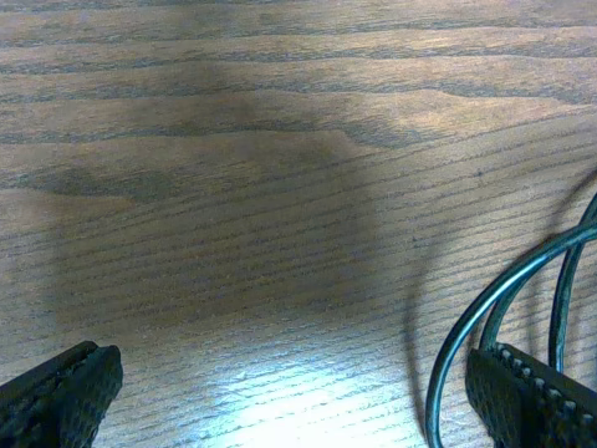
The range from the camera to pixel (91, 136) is 13.5 cm.
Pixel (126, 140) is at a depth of 13.7 cm.
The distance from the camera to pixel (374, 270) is 14.7 cm.
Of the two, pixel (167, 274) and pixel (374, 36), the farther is pixel (374, 36).
